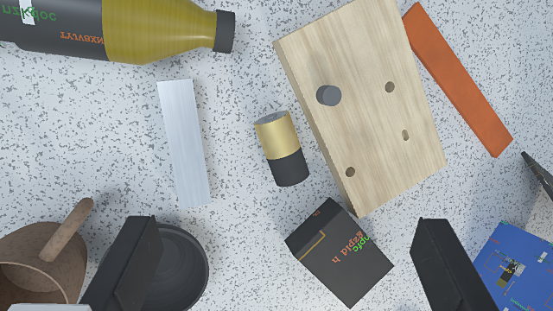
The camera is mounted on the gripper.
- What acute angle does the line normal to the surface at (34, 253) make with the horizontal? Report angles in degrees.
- About 1°
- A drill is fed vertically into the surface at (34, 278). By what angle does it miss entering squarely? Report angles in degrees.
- About 0°
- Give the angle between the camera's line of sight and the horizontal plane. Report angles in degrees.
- About 69°
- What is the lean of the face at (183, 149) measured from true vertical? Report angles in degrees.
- About 90°
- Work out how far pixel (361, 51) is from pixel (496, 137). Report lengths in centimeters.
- About 21 centimetres
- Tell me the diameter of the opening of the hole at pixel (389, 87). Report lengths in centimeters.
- About 1 centimetre
